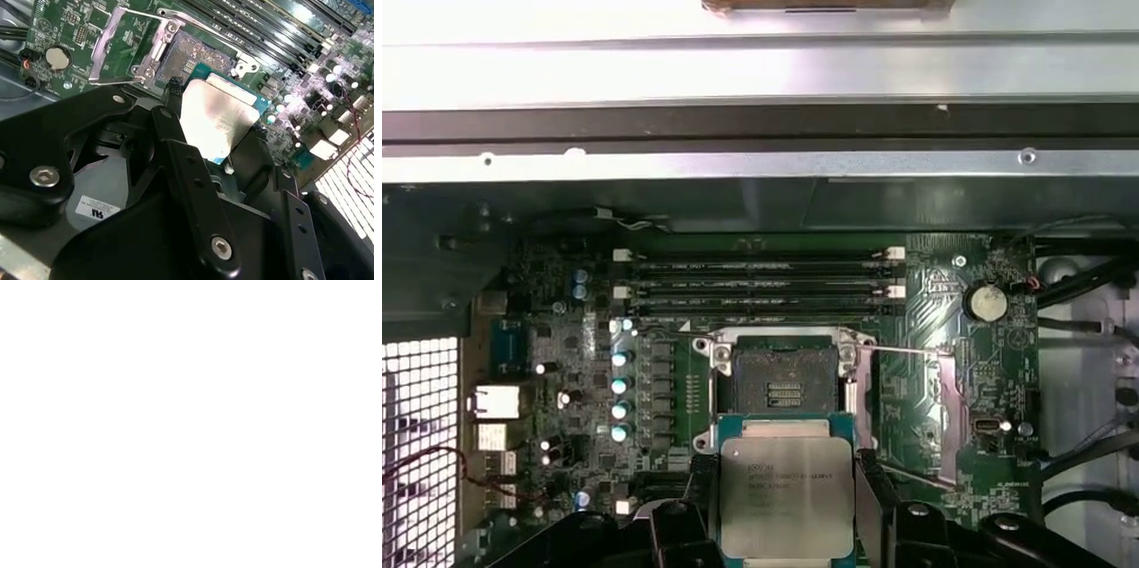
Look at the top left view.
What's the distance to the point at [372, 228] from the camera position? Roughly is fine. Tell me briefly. The camera is 20cm from the point at [372, 228].
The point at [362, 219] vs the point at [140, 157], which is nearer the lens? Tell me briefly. The point at [140, 157] is closest.
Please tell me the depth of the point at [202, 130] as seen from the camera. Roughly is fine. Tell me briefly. It's roughly 15cm from the lens.
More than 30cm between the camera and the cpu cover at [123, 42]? no
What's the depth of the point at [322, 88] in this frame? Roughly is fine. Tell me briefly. The depth is 26cm.
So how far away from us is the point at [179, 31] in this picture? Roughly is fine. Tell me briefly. About 22cm from the camera.
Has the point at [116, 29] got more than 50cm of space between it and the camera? no
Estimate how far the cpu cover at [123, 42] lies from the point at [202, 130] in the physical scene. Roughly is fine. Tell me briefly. Straight line: 13cm.
